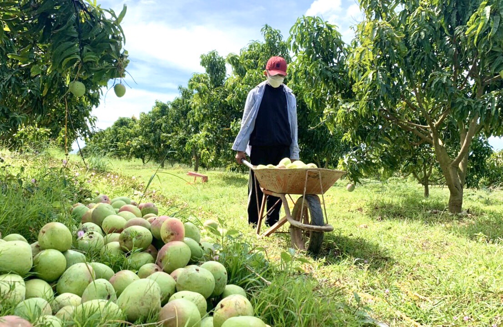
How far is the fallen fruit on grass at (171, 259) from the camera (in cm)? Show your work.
Edges: (156, 257), (190, 257)
True span ≈ 16.0 cm
Apparent span = 190 - 156 = 34 px
Focal length ≈ 330 px
Depth = focal length · true span / apparent span = 330 · 16.0 / 34 = 155.3 cm
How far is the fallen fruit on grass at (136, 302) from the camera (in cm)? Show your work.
Edges: (116, 300), (161, 300)
True span ≈ 15.7 cm
Apparent span = 161 - 116 = 45 px
Depth = focal length · true span / apparent span = 330 · 15.7 / 45 = 115.1 cm
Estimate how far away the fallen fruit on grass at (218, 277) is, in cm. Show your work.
Edges: (205, 262), (219, 295)
True span ≈ 16.5 cm
Apparent span = √((219 - 205)² + (295 - 262)²) = 36 px
Depth = focal length · true span / apparent span = 330 · 16.5 / 36 = 151.2 cm
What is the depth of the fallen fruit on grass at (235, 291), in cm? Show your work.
Edges: (221, 295), (246, 294)
True span ≈ 11.6 cm
Apparent span = √((246 - 221)² + (295 - 294)²) = 25 px
Depth = focal length · true span / apparent span = 330 · 11.6 / 25 = 153.1 cm
